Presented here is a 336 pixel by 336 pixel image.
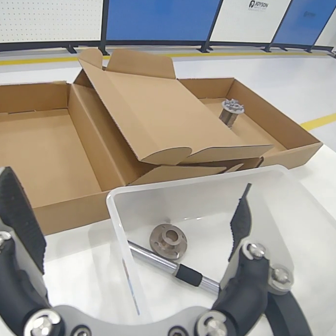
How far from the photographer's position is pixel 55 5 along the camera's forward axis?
5.265ft

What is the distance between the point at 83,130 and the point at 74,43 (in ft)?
6.135

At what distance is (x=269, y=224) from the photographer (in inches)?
3.95

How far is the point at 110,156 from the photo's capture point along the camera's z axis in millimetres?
368

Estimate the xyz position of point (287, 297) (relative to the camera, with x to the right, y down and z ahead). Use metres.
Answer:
(0.041, 0.045, 0.086)

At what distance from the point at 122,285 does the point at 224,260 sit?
164mm

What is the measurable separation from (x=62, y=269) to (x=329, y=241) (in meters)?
0.371

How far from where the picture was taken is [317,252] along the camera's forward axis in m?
0.376

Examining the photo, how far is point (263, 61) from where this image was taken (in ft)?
10.873

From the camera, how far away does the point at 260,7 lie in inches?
112.89

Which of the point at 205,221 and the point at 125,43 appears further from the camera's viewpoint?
the point at 125,43

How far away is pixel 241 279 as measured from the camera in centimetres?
8.1

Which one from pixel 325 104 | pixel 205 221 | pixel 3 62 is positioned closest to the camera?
pixel 205 221

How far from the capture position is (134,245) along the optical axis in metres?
0.331

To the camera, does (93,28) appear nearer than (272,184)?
No

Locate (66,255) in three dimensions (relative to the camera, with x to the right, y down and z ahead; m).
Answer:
(-0.141, 0.123, 0.303)

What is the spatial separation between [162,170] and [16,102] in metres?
0.369
